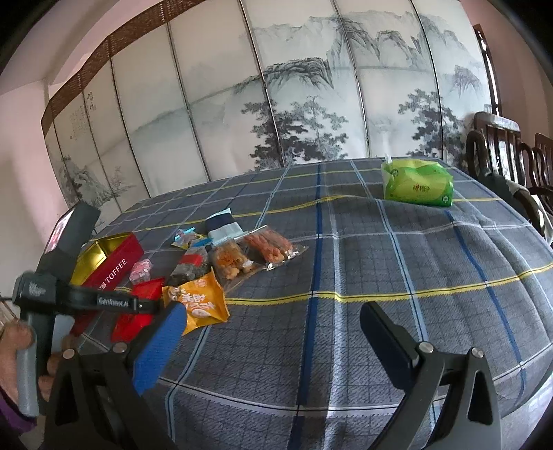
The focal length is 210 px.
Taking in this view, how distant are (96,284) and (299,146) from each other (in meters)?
1.079

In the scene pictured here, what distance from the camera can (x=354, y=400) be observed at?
0.106 meters

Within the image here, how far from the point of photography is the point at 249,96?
932 mm

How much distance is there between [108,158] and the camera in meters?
1.232

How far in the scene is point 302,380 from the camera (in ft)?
0.432

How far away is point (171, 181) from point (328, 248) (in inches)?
52.60

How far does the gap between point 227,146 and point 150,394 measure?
1217 millimetres

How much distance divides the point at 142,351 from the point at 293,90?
116.4cm

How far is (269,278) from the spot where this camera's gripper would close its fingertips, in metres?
0.114

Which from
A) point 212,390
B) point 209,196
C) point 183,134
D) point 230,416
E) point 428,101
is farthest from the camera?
point 183,134

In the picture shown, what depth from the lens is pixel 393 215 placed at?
0.282 metres

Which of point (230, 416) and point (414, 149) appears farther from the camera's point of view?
point (414, 149)

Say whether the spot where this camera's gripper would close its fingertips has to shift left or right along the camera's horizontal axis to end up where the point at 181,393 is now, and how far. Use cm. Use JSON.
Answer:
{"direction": "left", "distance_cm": 7.7}

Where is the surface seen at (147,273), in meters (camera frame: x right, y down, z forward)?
(-0.192, 0.052, 0.284)

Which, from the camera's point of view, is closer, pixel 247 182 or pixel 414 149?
pixel 247 182

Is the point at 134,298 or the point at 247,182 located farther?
the point at 247,182

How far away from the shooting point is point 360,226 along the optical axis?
287mm

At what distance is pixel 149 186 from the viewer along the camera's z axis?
1307 mm

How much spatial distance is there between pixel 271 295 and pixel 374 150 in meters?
1.141

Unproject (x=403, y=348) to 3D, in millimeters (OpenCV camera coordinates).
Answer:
(49, 41, 61)

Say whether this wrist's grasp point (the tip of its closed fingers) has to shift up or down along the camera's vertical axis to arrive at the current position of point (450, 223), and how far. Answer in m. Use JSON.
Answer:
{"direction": "up", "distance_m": 0.060}

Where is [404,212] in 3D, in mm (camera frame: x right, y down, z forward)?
(200, -41, 274)

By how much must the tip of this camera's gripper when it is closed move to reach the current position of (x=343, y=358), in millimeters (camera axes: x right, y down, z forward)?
(54, 55, 10)

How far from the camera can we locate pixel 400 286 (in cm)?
18.4

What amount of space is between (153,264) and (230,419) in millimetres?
302

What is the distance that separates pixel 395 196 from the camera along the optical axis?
0.313m

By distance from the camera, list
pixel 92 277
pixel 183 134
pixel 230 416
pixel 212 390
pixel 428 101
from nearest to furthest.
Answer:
pixel 230 416, pixel 212 390, pixel 92 277, pixel 428 101, pixel 183 134
